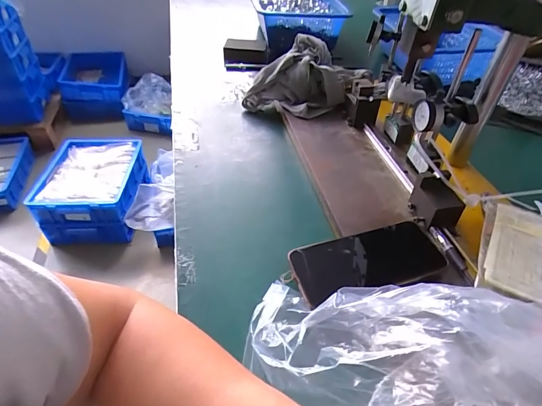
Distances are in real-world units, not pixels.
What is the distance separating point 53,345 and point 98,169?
4.680 ft

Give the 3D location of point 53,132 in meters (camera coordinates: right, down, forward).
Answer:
(-1.208, -0.393, 2.104)

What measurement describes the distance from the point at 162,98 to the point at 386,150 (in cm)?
181.9

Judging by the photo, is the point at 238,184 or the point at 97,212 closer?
the point at 238,184

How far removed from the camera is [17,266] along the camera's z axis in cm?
23.5

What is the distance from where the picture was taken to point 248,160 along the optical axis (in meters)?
0.559

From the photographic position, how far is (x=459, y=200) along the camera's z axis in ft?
1.368

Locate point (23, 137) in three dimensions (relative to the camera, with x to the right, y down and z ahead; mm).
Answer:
(-1246, -331, 1920)

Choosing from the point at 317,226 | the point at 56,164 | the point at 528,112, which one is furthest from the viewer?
the point at 56,164

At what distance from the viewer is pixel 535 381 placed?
0.930 ft

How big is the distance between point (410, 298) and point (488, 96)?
1.035 feet

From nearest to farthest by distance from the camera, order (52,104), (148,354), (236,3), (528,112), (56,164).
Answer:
1. (148,354)
2. (528,112)
3. (236,3)
4. (56,164)
5. (52,104)

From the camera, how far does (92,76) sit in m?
2.591

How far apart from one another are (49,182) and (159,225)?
0.475m

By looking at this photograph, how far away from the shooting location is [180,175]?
0.532 meters

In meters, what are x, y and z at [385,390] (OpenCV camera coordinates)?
(0.095, 0.155, 0.295)

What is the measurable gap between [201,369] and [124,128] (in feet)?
6.925

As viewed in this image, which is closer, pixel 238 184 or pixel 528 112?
pixel 238 184

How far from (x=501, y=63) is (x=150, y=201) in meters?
1.230

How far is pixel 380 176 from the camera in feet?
1.614

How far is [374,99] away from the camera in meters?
0.568

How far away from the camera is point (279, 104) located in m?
0.667

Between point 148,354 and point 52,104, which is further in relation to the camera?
point 52,104
